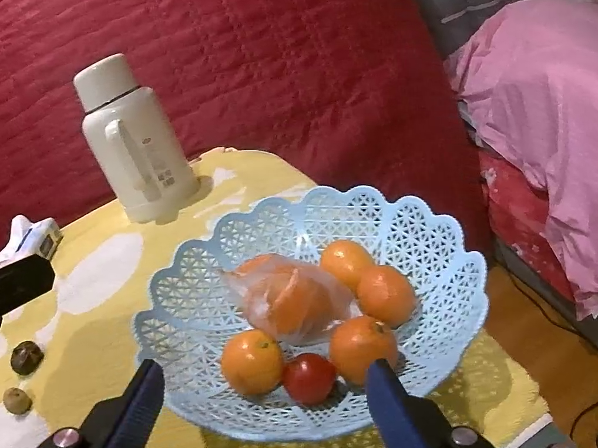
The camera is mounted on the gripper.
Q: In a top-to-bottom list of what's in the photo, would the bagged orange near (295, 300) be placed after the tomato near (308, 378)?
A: No
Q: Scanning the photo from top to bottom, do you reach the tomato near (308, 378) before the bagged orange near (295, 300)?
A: No
